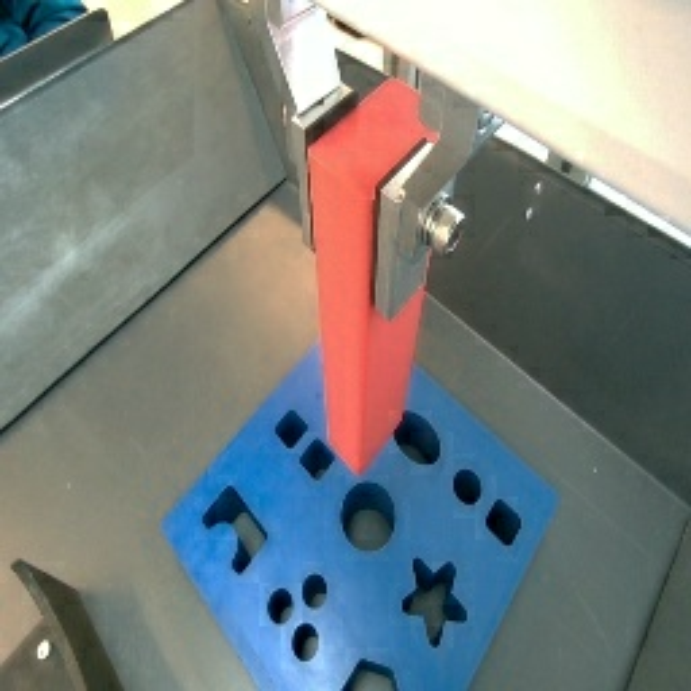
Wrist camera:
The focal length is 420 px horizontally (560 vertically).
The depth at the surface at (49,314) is 46.3 cm.
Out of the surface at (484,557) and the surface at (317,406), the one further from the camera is the surface at (317,406).
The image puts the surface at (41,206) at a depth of 45.9 cm.
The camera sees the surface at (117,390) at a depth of 46.1 cm.
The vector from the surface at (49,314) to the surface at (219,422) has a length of 21.7 cm.
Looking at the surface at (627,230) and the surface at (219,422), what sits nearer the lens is the surface at (627,230).
